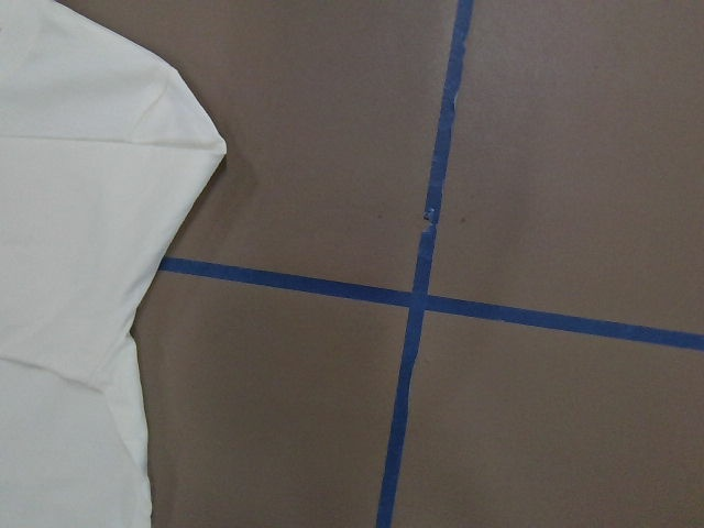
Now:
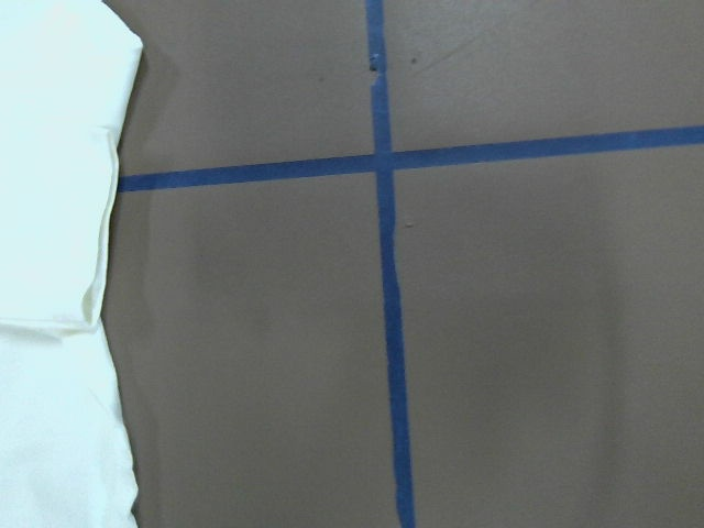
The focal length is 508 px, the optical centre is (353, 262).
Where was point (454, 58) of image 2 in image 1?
[498, 227]
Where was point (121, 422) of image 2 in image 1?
[148, 471]
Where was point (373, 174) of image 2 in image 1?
[407, 310]
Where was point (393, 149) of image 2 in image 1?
[428, 292]
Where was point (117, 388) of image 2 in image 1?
[150, 442]
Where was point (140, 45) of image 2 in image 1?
[221, 149]
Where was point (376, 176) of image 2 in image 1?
[409, 312]
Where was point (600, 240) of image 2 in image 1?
[582, 410]
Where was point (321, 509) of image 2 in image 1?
out of view
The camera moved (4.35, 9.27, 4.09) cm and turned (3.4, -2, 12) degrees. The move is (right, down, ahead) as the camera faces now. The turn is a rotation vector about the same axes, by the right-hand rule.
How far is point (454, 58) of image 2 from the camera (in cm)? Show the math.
Same point in image 1: (498, 227)
Lens distortion: small
With the camera's turn undone = (498, 227) rotated by (-3.4, 2, -12) degrees = (509, 225)
Disparity in y = 225 - 58 = 167 px
Pixels from centre = 225 - 262 = -37 px
Depth = (focal length * move down - pixels from centre * move ahead) / disparity = (508 * 9.27 - (-37) * 4.09) / 167 = (4709.16 - (-151.33)) / 167 = 4860.49 / 167 = 29.1 cm
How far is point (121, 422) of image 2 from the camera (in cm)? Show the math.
Same point in image 1: (148, 471)
Lens distortion: small
With the camera's turn undone = (148, 471) rotated by (-3.4, 2, -12) degrees = (214, 542)
Disparity in y = 542 - 422 = 120 px
Pixels from centre = 542 - 262 = 280 px
Depth = (focal length * move down - pixels from centre * move ahead) / disparity = (508 * 9.27 - 280 * 4.09) / 120 = (4709.16 - 1145.2) / 120 = 3563.96 / 120 = 29.7 cm
